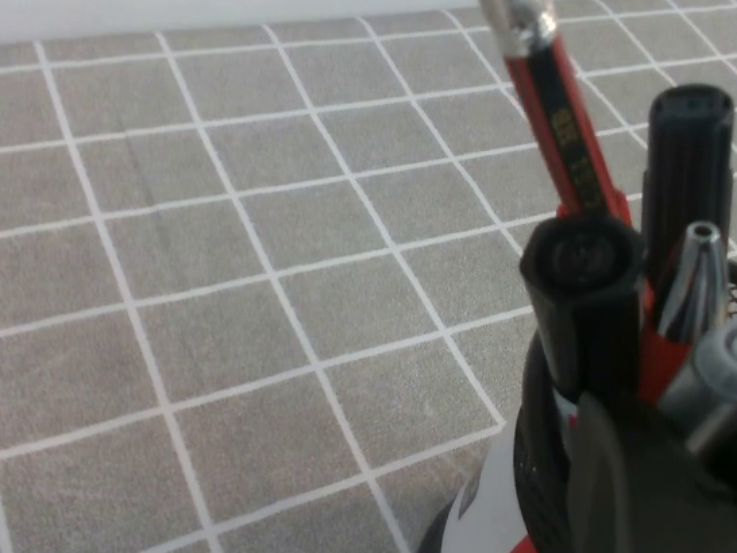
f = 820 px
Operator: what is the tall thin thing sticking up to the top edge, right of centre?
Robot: it looks like a red and black striped pencil with a metal band near its end.
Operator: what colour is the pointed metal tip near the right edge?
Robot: it's a shiny silver colour.
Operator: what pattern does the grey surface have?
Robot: it has a grid of pale lines that splits it into squares.
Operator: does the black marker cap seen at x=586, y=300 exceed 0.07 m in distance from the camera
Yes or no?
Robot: yes
